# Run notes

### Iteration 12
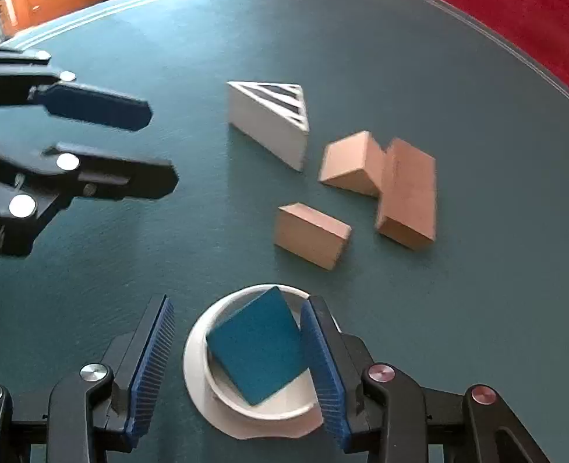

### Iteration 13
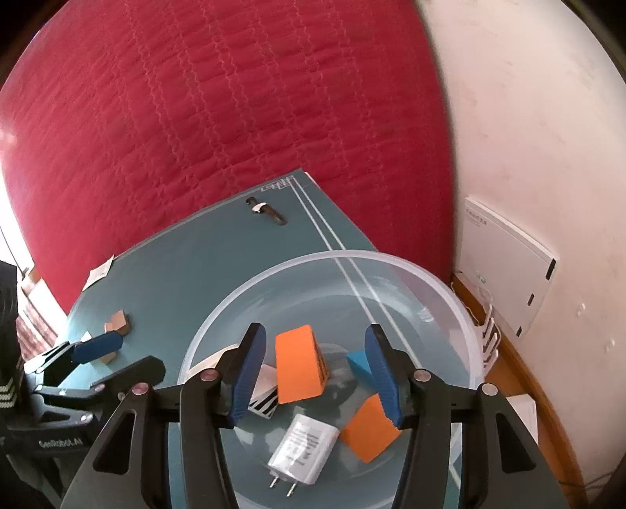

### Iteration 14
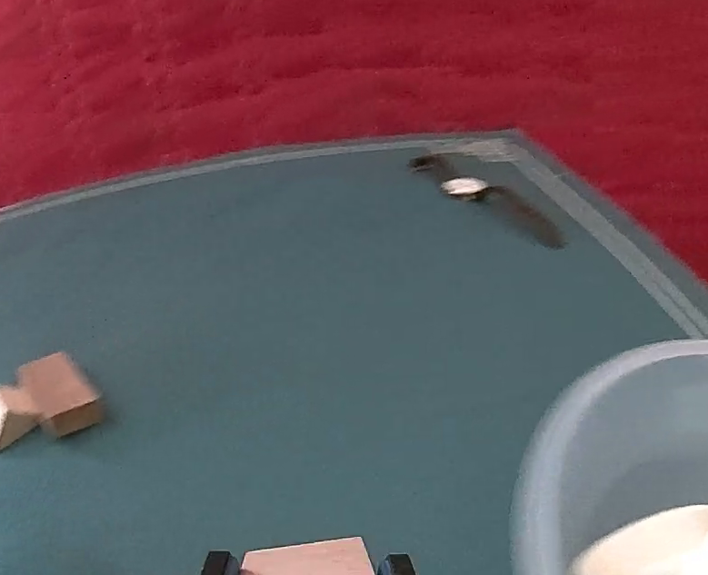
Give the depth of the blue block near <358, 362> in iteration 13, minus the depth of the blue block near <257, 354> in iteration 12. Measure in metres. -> 0.032
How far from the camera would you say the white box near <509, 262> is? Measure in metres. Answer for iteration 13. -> 0.558
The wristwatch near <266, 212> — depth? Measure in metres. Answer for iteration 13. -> 0.422
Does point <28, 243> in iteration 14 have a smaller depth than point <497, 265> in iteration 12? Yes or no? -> no
